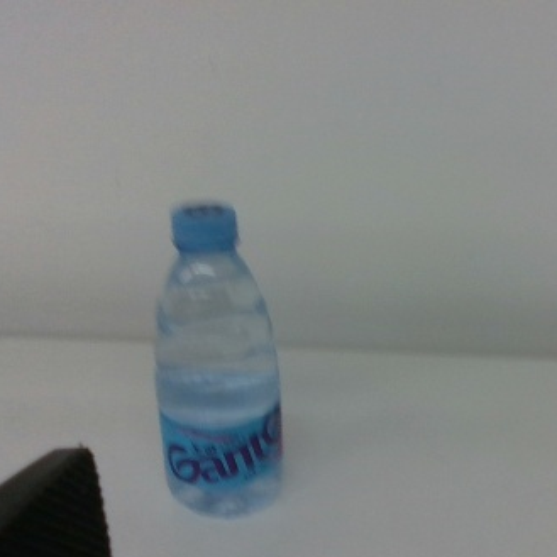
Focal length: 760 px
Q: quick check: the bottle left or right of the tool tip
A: left
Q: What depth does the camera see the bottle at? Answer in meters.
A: 0.390 metres
